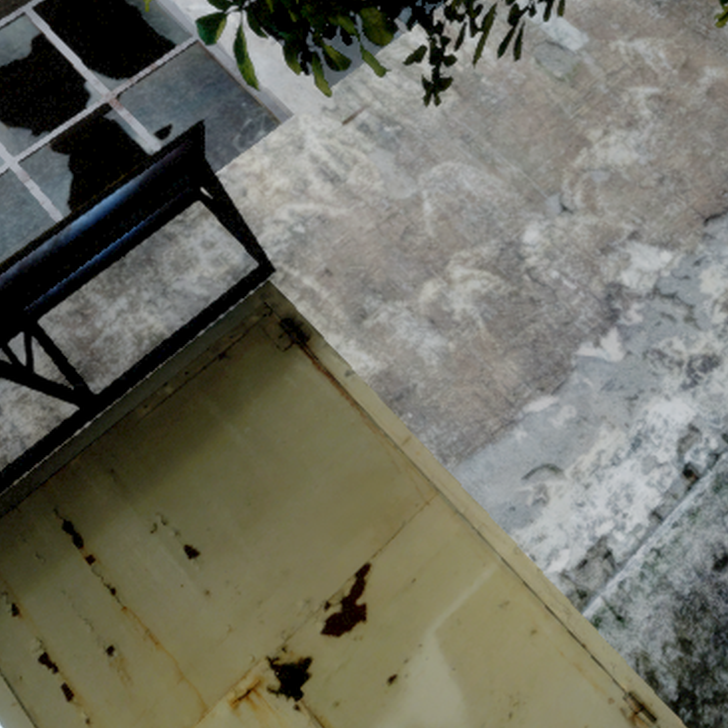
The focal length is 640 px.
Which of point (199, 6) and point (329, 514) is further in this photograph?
point (199, 6)

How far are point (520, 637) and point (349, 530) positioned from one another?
122 centimetres

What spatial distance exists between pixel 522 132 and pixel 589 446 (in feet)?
8.11

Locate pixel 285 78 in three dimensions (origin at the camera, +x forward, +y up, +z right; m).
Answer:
(5.17, 2.32, -0.61)

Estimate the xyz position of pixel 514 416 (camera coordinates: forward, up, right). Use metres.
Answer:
(4.19, -0.35, 1.02)

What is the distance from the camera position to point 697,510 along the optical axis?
3.87 meters

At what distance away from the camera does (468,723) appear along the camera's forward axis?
12.2ft

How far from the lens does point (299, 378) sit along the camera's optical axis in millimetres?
4430

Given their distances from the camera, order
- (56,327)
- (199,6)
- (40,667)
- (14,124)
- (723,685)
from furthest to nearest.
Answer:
1. (14,124)
2. (199,6)
3. (56,327)
4. (40,667)
5. (723,685)

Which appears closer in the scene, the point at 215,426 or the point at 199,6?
the point at 215,426

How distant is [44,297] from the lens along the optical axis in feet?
15.7

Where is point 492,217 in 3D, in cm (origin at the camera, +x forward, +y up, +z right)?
(460, 109, 97)

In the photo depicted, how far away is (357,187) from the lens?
4.81 metres

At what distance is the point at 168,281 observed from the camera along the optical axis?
15.7ft

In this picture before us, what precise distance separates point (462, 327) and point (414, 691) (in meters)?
2.28

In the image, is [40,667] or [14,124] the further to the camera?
[14,124]

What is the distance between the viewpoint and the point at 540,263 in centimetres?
446

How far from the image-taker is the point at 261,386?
14.6 feet

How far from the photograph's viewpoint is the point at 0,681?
4170 mm

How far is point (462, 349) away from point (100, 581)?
2.70 metres

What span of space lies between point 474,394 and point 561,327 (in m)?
0.79

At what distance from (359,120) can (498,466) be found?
288cm

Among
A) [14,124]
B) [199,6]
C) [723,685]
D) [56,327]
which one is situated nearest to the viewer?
[723,685]
